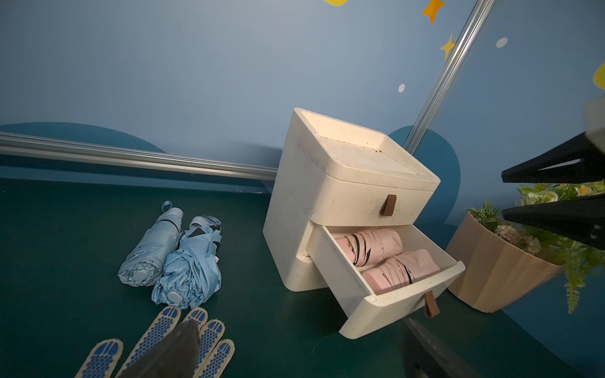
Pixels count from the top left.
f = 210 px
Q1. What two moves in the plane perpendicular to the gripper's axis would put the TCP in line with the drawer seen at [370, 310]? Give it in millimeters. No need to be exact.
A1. 84 millimeters to the right, 126 millimeters down

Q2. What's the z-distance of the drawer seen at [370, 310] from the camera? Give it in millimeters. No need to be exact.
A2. About 248 millimeters

